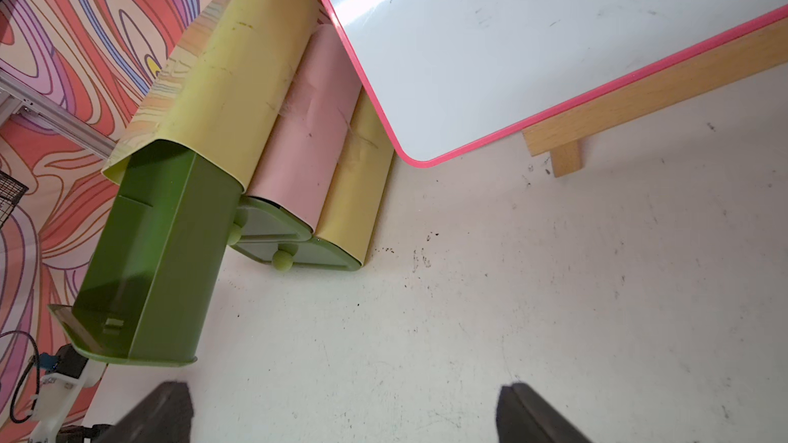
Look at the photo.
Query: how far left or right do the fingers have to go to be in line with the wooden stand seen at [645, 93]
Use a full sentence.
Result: The sideways correction needed to align the end effector with the wooden stand seen at [645, 93] is 18.6 centimetres to the right.
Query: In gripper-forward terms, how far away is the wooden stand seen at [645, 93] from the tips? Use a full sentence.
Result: Looking down the gripper's axis, the fingertips are behind the wooden stand seen at [645, 93] by 16.2 centimetres.
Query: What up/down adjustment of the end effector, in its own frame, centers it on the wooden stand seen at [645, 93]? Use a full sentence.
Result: Looking through the wrist camera, the vertical separation between the gripper's forward line and the wooden stand seen at [645, 93] is 5.2 centimetres up.
